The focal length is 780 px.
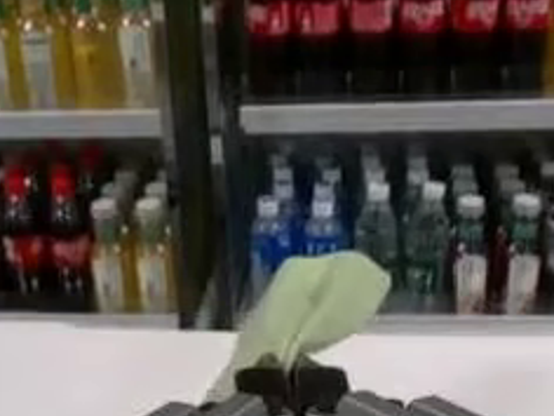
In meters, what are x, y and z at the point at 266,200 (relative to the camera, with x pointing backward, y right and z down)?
(-1.150, -0.016, -0.010)

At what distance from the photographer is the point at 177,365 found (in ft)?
1.283

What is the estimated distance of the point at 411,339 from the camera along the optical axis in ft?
1.338

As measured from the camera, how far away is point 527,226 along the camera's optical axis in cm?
110.6

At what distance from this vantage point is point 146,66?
1.092m

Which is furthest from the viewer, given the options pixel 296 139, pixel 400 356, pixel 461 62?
pixel 296 139

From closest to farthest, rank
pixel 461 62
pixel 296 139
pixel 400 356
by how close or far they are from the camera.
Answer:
pixel 400 356, pixel 461 62, pixel 296 139

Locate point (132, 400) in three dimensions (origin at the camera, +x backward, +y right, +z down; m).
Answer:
(-0.365, -0.068, 0.091)

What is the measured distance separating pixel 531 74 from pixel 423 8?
17.7cm

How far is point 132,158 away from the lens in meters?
1.329

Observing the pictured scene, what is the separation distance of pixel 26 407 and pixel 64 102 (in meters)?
0.820

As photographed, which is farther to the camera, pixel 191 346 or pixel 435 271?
pixel 435 271

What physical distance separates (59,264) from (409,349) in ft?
2.920

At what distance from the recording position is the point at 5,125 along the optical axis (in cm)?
110.6

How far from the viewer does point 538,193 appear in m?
1.170

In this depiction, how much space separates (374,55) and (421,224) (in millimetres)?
248

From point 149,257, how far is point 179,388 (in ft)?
2.705

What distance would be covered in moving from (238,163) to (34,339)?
69.7cm

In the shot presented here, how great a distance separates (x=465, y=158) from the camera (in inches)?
50.64

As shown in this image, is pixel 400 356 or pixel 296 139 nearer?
pixel 400 356

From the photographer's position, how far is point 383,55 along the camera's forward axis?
107.5 centimetres

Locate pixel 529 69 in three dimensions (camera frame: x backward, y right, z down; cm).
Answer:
(-106.9, 34.6, -19.0)
